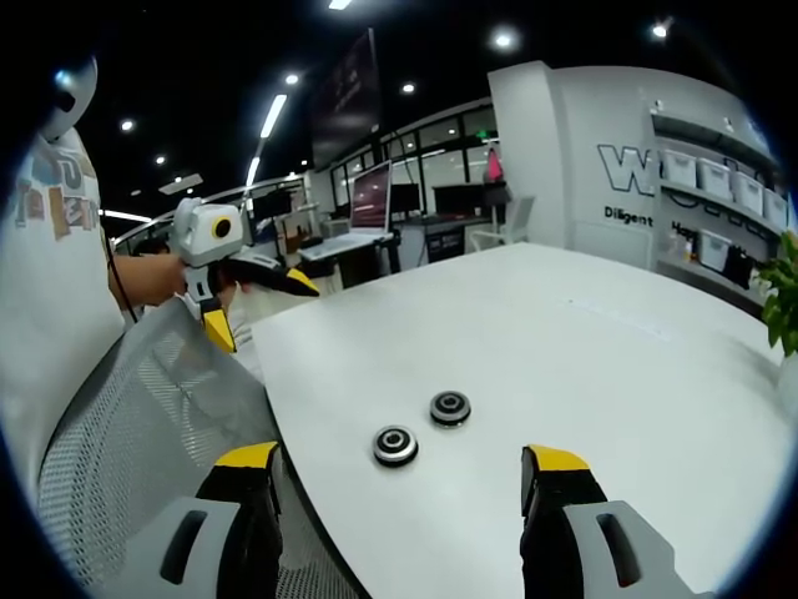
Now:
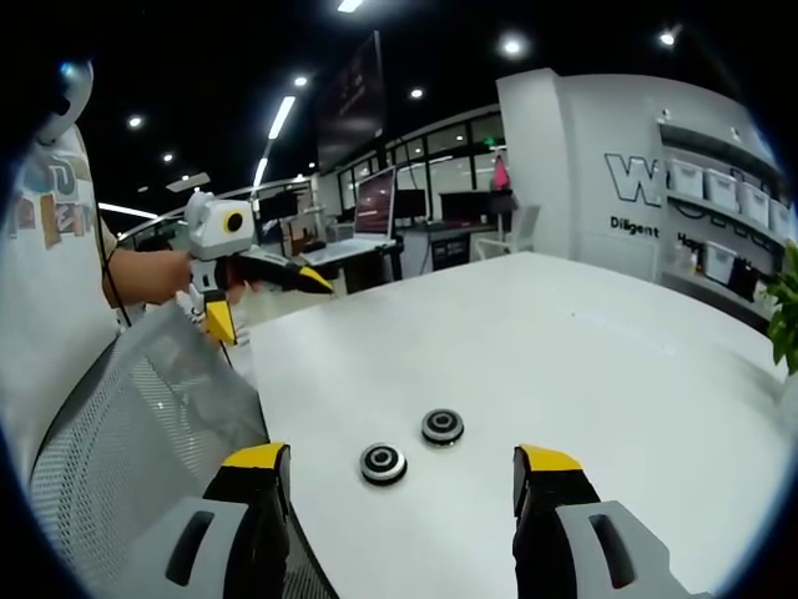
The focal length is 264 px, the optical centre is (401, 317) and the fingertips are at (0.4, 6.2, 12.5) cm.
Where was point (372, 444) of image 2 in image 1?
[383, 427]
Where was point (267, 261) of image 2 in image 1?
[256, 263]
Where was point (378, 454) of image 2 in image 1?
[390, 436]
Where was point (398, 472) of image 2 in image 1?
[409, 454]
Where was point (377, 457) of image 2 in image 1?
[389, 439]
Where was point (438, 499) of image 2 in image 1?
[449, 479]
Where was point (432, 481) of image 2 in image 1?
[441, 462]
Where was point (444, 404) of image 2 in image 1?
[451, 387]
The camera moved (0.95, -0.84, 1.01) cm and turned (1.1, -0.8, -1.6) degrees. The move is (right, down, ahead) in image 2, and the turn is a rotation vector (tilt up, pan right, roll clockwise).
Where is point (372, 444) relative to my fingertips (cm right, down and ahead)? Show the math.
In image 1: (383, 427)
Lens distortion: too large to triangulate
Depth ≈ 23.2 cm
Right of the camera ≈ -2.8 cm
Down from the camera ≈ 12.2 cm
Offset = (right, down, depth) − fingertips = (-2.8, 12.2, 23.2) − (0.4, 6.2, 12.5) = (-3.2, 6.0, 10.7) cm
Would closing now pinch that exact spot? no
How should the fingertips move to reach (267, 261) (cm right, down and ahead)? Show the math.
In image 1: (256, 263)
Lens distortion: too large to triangulate
Depth ≈ 27.0 cm
Right of the camera ≈ -15.4 cm
Down from the camera ≈ -6.4 cm
Offset = (right, down, depth) − fingertips = (-15.4, -6.4, 27.0) − (0.4, 6.2, 12.5) = (-15.8, -12.6, 14.5) cm
Would closing now pinch that exact spot? no
